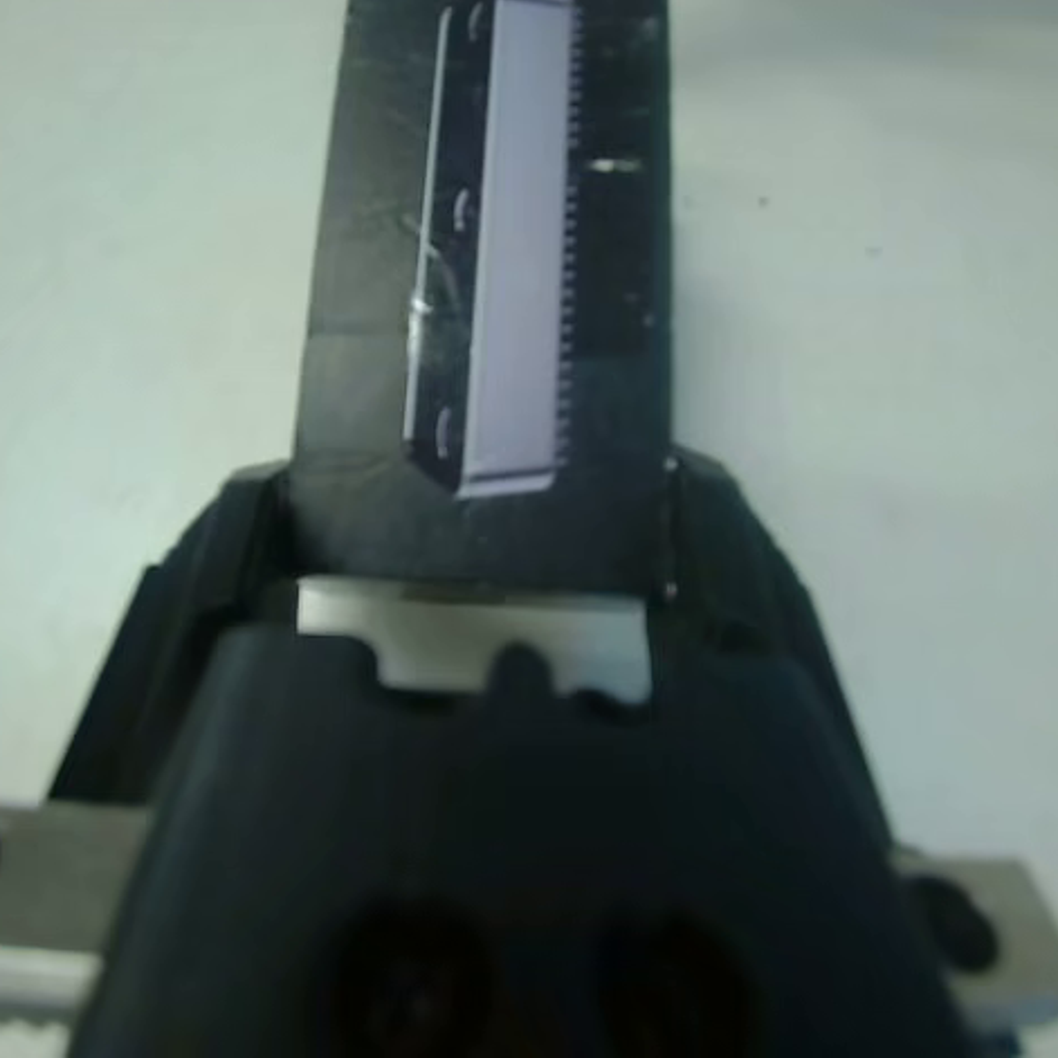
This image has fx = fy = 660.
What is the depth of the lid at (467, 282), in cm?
10.2
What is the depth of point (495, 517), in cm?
9.4
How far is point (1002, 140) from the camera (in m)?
0.19
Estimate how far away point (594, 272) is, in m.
0.10
